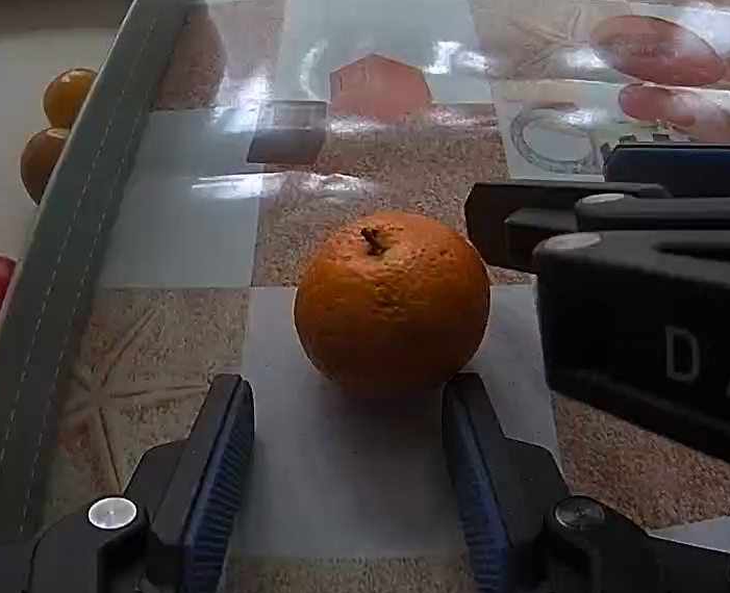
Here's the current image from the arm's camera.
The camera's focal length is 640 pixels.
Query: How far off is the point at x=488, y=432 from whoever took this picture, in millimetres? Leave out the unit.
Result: 101
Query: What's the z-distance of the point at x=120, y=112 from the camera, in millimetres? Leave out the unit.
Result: 152
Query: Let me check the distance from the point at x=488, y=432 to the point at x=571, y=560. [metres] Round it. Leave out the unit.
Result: 0.03
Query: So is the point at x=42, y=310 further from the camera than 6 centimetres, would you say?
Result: Yes
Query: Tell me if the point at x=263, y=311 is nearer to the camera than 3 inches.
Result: No
